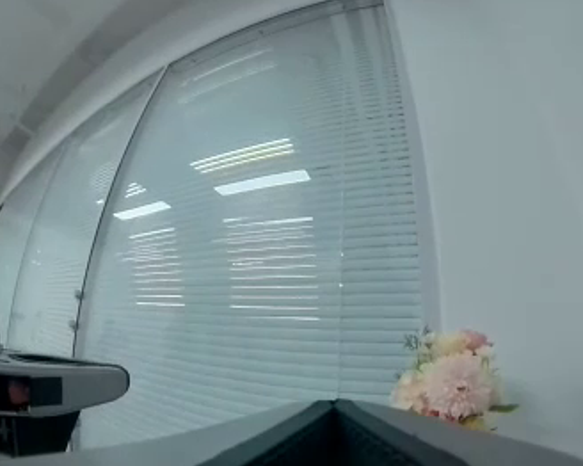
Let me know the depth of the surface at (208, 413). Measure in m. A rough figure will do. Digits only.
0.51
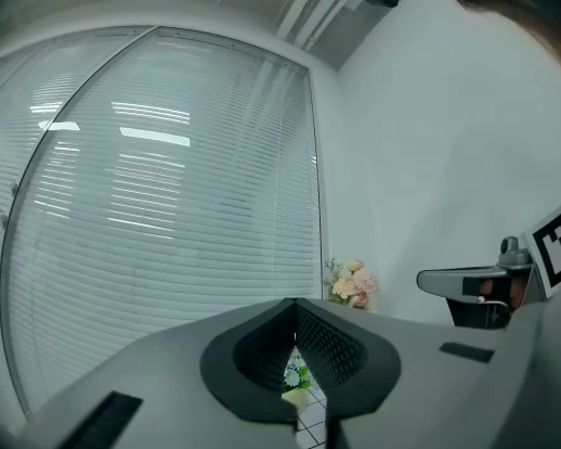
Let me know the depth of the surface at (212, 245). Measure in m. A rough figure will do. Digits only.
0.43
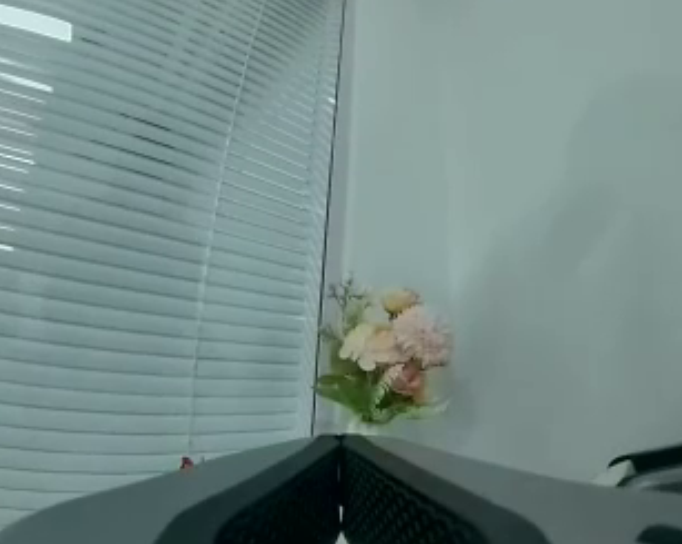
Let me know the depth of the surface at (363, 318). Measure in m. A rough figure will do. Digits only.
0.37
